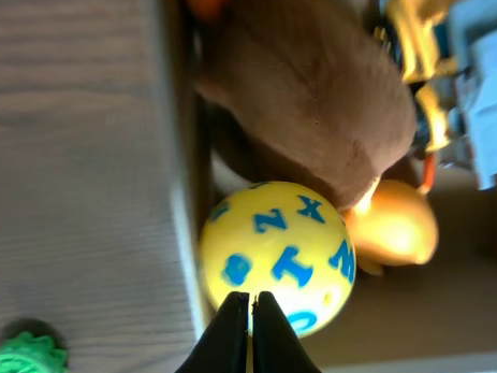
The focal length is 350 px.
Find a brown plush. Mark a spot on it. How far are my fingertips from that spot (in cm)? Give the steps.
Where the fingertips would meet: pixel (241, 311), depth ≈ 9.5 cm
Brown plush: pixel (301, 74), depth ≈ 13.5 cm
Ahead = object depth − fingertip depth = 13.5 − 9.5 = 4.0 cm
Right of the fingertips ≈ 2.3 cm
Down from the fingertips ≈ -7.8 cm
Total distance = √(ahead² + right² + down²) = √(4.0² + 2.3² + (-7.8)²) = 9.1 cm
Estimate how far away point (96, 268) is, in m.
0.244
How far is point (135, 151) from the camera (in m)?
0.222
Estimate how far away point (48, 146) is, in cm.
22.1
